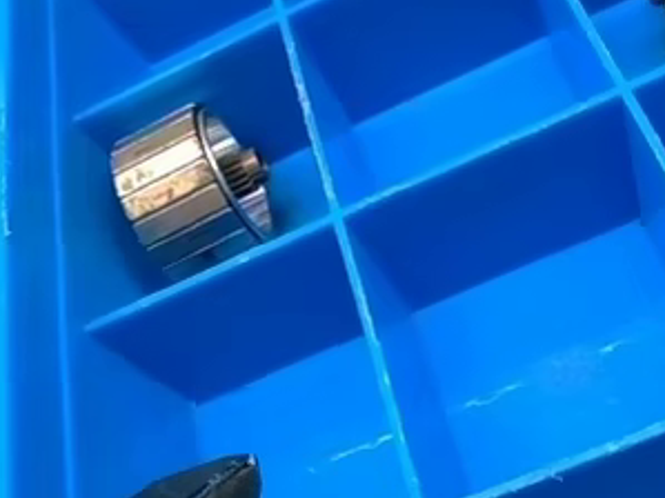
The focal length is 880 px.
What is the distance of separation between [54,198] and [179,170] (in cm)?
2.4

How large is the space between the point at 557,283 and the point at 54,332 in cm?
9.1

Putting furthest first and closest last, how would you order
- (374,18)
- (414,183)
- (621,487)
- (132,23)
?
(132,23) → (374,18) → (414,183) → (621,487)

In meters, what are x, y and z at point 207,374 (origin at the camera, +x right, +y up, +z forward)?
(-0.024, -0.025, 0.174)

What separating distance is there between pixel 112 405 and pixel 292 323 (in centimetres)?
3.6

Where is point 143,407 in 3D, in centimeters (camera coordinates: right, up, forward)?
(-3.5, -3.0, 16.4)

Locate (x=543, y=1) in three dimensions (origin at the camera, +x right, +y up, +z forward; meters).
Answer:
(0.044, 0.052, 0.187)

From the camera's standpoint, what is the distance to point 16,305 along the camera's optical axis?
147mm

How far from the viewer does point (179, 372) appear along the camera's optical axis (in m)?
0.173

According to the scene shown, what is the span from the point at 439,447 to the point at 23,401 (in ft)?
0.216

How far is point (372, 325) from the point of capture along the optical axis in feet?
0.464

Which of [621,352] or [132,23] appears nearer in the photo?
[621,352]

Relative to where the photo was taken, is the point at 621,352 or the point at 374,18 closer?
the point at 621,352

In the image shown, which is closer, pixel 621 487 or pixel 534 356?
pixel 621 487

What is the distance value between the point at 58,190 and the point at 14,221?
1.8 centimetres

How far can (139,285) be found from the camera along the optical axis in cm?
18.3

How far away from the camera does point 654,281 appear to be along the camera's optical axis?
0.158m

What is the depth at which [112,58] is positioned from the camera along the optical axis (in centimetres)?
22.6

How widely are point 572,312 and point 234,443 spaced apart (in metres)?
0.070

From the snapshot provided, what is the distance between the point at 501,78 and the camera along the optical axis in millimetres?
199

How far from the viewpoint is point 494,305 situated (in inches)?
6.62

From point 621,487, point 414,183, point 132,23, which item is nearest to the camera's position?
point 621,487

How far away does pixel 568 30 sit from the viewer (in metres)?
0.172
